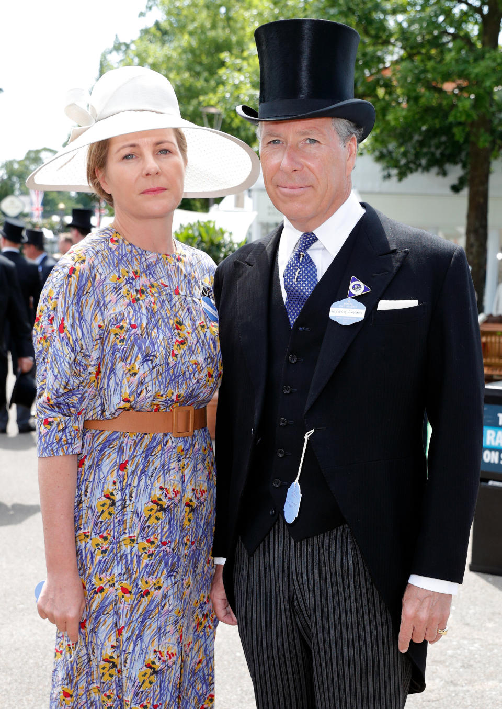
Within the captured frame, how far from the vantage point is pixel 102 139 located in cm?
198

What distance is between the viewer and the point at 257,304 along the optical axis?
77.5 inches

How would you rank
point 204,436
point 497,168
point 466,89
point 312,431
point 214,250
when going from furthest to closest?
point 497,168
point 466,89
point 214,250
point 204,436
point 312,431

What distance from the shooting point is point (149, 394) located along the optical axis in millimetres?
1971

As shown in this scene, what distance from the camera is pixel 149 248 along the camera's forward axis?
212 cm

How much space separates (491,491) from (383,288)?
3.01 metres

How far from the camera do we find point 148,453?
2.01m

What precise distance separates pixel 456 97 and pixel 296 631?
11167 mm

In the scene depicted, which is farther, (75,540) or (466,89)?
(466,89)

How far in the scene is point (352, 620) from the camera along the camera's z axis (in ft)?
5.91

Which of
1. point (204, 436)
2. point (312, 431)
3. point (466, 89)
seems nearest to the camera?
point (312, 431)

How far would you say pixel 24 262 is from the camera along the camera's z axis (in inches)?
345

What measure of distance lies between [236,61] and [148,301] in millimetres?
14424

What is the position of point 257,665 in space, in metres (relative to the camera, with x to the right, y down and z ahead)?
(0.02, 0.82, 1.93)

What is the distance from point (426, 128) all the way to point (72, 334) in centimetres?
1343

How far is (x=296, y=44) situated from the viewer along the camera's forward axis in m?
1.88

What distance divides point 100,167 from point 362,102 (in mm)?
766

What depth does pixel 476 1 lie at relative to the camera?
12016mm

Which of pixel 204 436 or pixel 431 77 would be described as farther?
pixel 431 77

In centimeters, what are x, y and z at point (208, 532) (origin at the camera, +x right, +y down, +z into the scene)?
(-13, 53, 217)

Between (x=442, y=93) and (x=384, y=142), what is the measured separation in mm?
2234

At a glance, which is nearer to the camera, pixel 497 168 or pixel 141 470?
pixel 141 470

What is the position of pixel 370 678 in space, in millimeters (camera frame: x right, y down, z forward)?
(295, 800, 1808)
